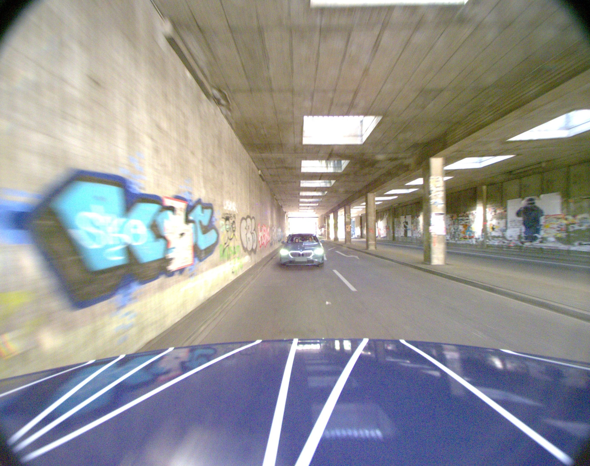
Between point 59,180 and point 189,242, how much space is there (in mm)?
2236

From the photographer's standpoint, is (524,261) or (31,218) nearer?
(31,218)

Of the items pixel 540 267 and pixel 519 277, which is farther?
pixel 540 267

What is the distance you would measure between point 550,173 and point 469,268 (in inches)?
337

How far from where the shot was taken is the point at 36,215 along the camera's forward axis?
1.70m

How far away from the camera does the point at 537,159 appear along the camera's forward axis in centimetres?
1022

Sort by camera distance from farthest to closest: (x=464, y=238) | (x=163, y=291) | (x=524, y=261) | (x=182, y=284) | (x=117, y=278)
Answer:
1. (x=464, y=238)
2. (x=524, y=261)
3. (x=182, y=284)
4. (x=163, y=291)
5. (x=117, y=278)

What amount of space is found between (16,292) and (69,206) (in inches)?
31.2

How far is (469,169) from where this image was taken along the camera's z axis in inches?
454

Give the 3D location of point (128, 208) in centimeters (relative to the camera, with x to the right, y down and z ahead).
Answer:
(-210, -34, 260)

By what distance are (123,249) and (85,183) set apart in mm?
817

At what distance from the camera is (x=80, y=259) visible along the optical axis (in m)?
2.02

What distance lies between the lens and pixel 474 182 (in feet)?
50.3

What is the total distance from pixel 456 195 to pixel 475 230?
3.42 meters

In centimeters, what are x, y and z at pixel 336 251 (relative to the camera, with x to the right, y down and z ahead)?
(327, 127, 1678)

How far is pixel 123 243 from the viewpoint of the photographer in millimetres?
2519

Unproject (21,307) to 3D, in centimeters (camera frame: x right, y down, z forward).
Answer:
(-208, 55, 157)

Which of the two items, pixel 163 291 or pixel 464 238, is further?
pixel 464 238

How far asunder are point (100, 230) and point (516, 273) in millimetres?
10881

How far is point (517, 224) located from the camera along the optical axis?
12.7 metres

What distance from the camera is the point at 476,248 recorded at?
15.2 meters

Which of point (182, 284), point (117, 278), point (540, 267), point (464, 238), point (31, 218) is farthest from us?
point (464, 238)

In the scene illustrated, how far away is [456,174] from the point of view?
12.5 metres
